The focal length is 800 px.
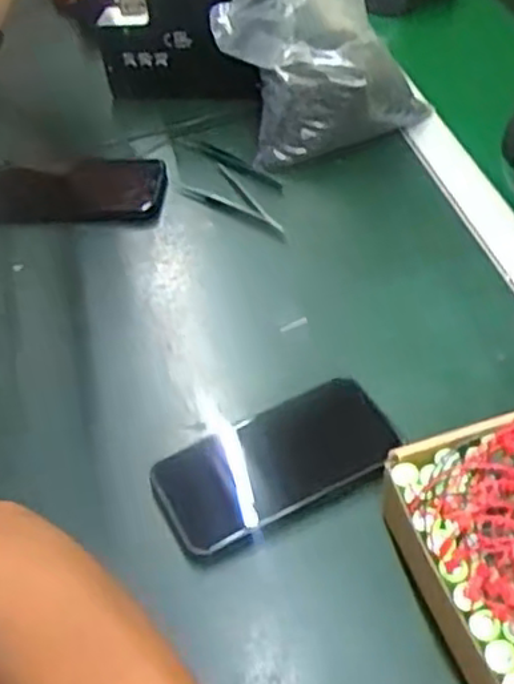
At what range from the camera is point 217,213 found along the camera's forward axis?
69.2 centimetres

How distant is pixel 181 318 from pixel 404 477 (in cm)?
23.9

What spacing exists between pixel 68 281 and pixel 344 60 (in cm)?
29.3

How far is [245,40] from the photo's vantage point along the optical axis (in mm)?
699

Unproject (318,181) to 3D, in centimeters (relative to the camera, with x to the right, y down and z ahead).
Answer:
(5.6, -14.6, 72.5)

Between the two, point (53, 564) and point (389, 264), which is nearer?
point (53, 564)

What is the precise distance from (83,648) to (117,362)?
0.264 meters

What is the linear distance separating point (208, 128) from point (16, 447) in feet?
1.196

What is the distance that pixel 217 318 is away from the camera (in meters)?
0.603

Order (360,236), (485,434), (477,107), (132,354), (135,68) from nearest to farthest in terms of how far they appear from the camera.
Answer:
1. (485,434)
2. (132,354)
3. (360,236)
4. (135,68)
5. (477,107)

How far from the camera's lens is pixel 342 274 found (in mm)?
618

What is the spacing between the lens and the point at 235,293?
24.39 inches

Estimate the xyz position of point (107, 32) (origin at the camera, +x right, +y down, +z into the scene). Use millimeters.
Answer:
(-151, -311, 797)

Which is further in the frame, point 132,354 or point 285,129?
point 285,129

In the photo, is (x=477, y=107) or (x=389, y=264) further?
(x=477, y=107)

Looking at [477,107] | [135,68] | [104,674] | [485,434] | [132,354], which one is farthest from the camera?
[477,107]

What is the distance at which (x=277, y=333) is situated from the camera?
58.5cm

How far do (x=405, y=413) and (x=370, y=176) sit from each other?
0.273 metres

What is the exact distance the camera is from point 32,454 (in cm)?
59.8

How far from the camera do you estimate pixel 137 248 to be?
65.0cm

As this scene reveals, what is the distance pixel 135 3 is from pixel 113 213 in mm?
245

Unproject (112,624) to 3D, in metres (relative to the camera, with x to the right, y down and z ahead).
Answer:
(-0.064, 0.126, 0.361)

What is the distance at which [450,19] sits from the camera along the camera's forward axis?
961 mm
